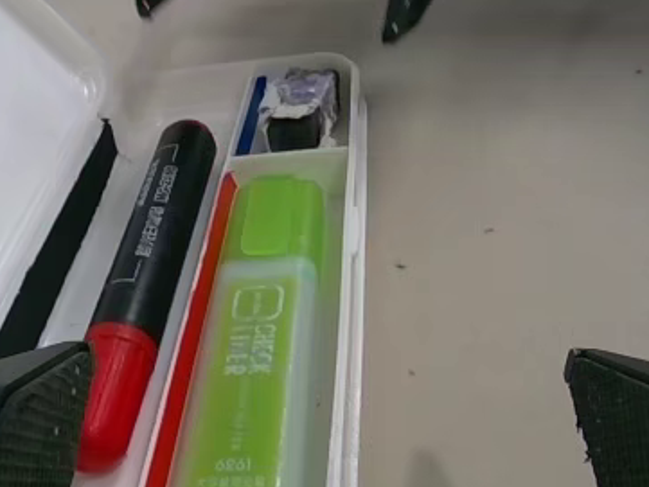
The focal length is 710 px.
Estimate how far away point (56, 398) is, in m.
0.09
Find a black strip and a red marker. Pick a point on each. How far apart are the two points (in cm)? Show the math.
Black strip: at (27, 317), depth: about 18.2 cm
Red marker: at (128, 322), depth: about 16.4 cm
Gap in the image plane: about 3.0 cm
Depth gap = 18.2 - 16.4 = 1.8 cm
Total distance = sqrt(gap in the image plane^2 + depth gap^2) = sqrt(3.0^2 + 1.8^2) = 3.5 cm
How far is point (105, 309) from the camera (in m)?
0.17
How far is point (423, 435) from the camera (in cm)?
14.6
